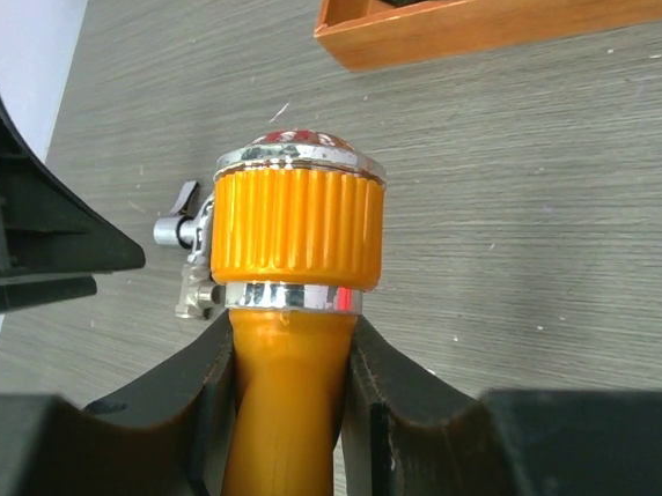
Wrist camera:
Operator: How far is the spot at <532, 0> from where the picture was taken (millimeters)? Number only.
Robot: 268
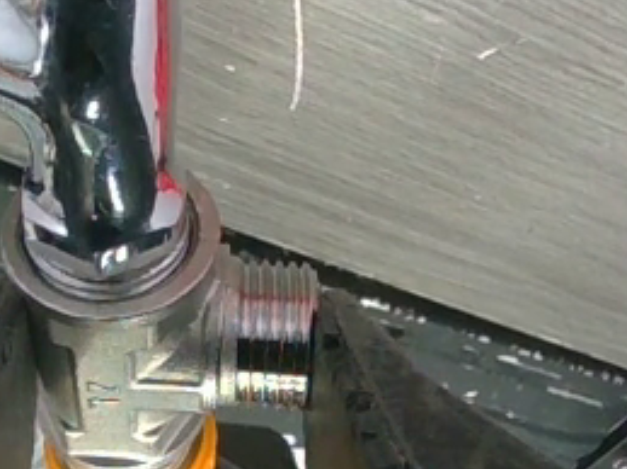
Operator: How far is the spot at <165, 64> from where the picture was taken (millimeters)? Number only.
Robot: 106
